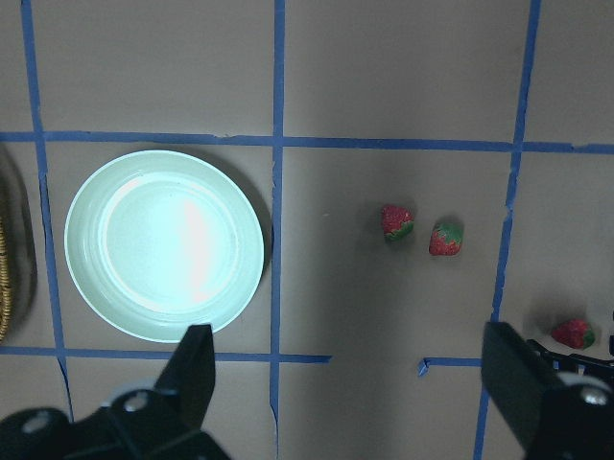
The plate seen at [165, 248]: still ahead of the fingertips after they advance 9 in in the direction they face? Yes
Which way to the plate seen at [165, 248] from the tool tip, left or right? I'd say left.
